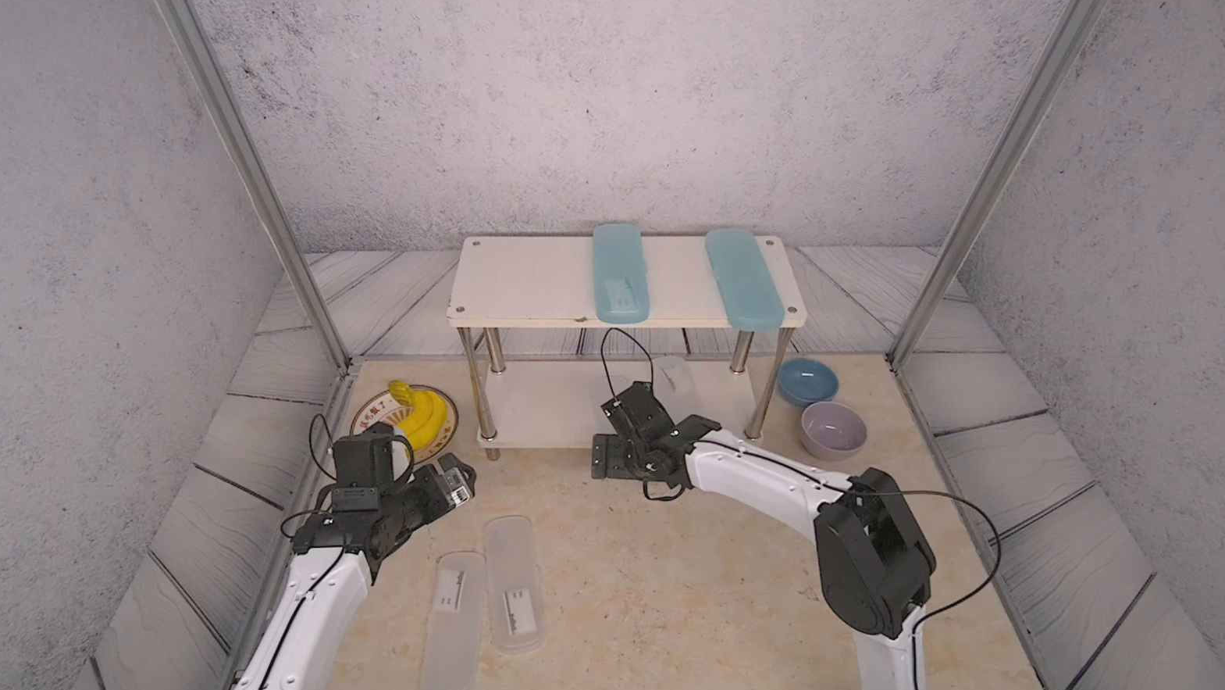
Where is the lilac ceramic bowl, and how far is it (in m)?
(830, 430), 1.077 m
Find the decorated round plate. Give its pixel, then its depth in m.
(380, 408), 1.145 m
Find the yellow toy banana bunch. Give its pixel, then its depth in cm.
(423, 419), 106.5 cm
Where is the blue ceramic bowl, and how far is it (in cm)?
(803, 382), 116.9 cm
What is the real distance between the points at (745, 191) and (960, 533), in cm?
67.5
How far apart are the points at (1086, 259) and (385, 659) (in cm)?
112.7
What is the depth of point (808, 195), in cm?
100.4
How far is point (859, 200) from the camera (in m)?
1.010
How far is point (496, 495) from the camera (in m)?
1.037
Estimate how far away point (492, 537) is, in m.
0.964
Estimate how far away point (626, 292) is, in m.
0.818
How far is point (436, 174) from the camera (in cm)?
97.4
